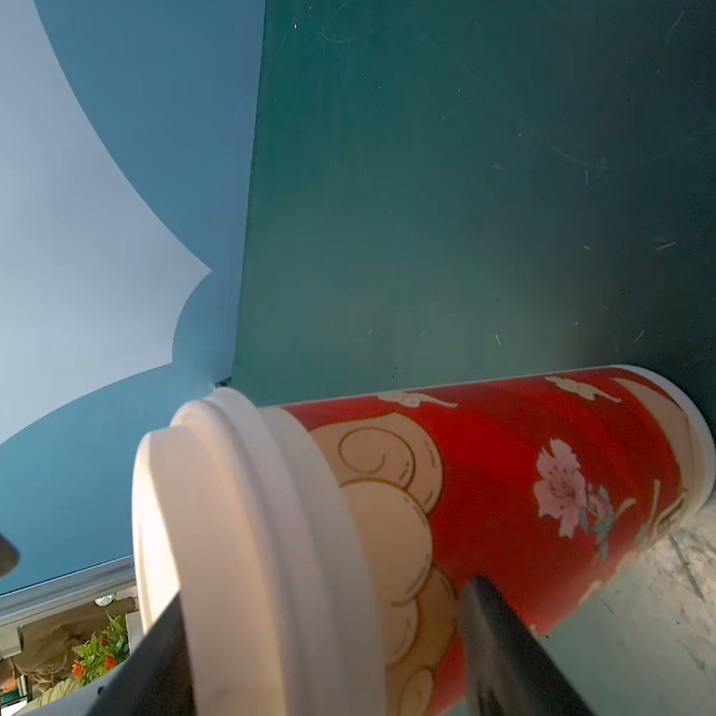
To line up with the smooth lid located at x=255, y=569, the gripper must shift left.
